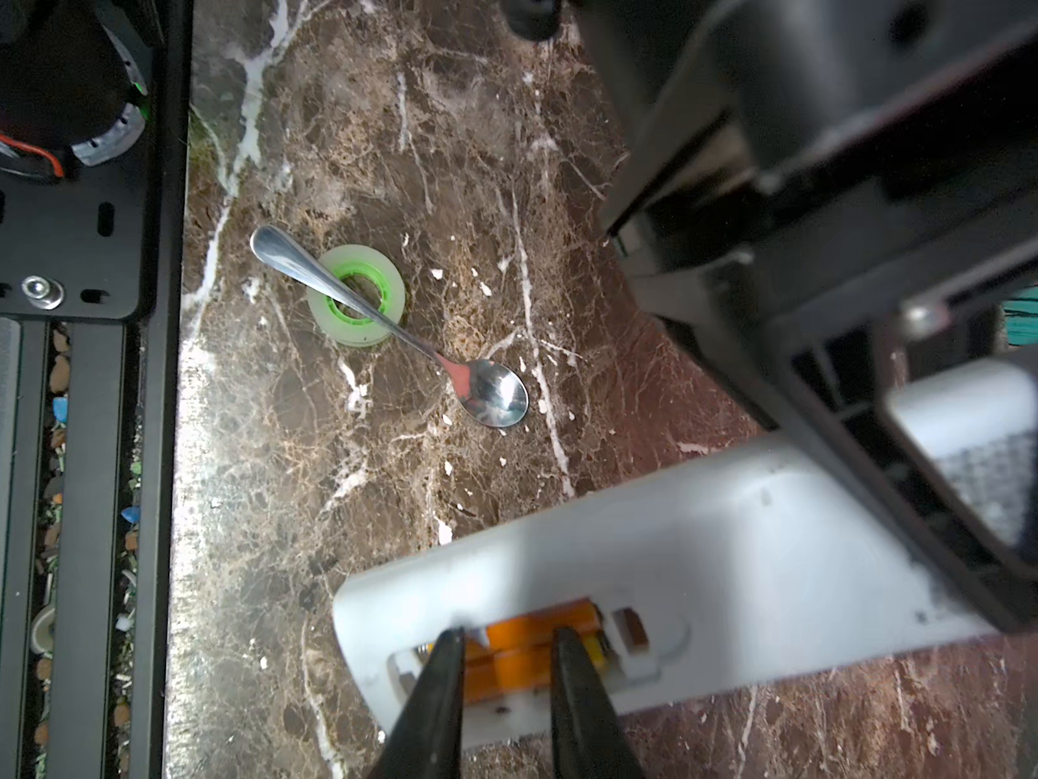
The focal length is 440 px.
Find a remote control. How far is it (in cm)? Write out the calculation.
Location: (696, 540)
Opposite edges: (632, 481), (680, 700)
Size in the image = sqrt((680 - 632)^2 + (700 - 481)^2) = 224 px
Physical size: about 4.7 cm
Depth = focal length * physical size / size in the image = 440 * 4.7 / 224 = 9.2 cm
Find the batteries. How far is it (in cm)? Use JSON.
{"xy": [524, 637], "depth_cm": 9.8}
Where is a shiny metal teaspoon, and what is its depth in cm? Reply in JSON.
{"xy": [495, 397], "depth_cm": 24.6}
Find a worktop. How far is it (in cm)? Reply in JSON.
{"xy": [359, 485], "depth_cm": 24.0}
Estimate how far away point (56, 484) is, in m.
0.203
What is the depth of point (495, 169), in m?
0.283
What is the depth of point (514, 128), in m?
0.290
